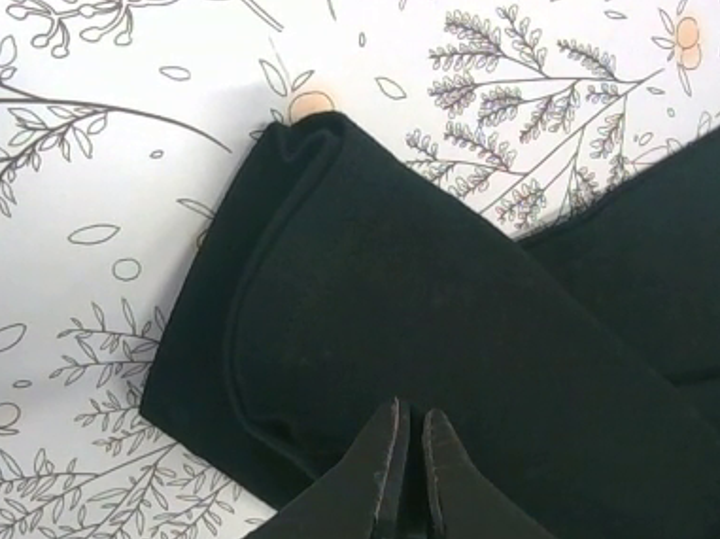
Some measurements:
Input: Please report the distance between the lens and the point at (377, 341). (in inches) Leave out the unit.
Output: 8.4
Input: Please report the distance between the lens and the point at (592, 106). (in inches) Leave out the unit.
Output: 9.4
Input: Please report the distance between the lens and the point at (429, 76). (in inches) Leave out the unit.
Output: 8.3
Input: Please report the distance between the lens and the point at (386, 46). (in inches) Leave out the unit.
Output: 8.1
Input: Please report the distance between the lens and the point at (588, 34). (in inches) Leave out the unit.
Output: 9.1
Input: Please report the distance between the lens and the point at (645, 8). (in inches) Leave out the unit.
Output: 9.4
